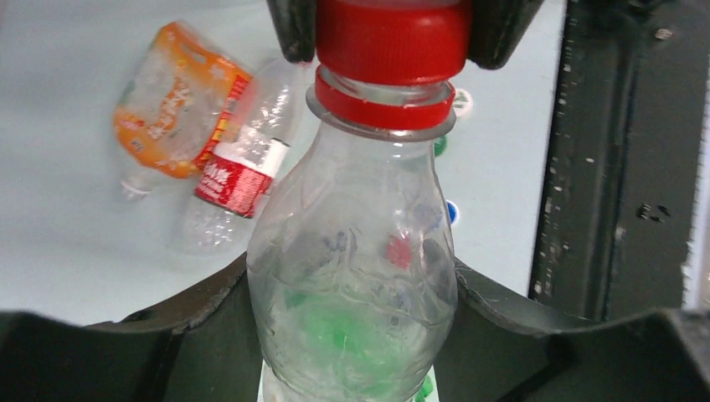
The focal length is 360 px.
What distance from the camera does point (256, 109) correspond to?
355mm

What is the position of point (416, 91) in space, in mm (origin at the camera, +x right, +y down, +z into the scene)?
(11, -20, 65)

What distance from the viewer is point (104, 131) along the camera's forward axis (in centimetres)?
44.2

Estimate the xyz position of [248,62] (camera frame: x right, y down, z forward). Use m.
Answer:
(-0.125, -0.159, 0.410)

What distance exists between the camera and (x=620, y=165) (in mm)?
327

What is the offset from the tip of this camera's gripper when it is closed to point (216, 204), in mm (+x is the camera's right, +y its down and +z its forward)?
(-132, -15, 193)

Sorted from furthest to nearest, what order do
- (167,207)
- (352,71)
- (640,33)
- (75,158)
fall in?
(75,158) → (167,207) → (640,33) → (352,71)

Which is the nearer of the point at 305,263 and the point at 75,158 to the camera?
the point at 305,263

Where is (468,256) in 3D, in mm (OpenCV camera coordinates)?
(108, 53, 349)

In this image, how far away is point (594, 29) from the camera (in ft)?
1.116

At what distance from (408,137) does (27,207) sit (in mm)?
583

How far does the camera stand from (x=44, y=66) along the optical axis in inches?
18.48

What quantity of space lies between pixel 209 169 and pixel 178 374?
1.013ft

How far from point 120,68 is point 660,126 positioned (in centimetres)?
58.9

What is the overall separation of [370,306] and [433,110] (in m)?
0.047

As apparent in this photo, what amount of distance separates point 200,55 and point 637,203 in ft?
1.401

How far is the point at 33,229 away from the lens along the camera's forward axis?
1.488 ft

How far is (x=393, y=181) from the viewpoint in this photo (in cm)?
8.2

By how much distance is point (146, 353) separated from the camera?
5.5 centimetres

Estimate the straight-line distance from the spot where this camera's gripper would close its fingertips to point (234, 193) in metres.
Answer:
0.226

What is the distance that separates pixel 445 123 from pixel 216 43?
42.6cm

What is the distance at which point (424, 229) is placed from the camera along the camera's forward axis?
0.092 metres

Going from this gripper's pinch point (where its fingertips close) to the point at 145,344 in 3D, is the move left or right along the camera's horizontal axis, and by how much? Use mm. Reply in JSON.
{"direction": "left", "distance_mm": 30}

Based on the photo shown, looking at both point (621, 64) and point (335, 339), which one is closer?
point (335, 339)

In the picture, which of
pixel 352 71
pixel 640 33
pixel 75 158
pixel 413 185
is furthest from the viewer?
pixel 75 158

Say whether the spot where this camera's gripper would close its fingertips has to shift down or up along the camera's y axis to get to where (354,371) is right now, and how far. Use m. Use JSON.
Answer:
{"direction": "down", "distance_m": 0.025}

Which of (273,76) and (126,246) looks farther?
(126,246)
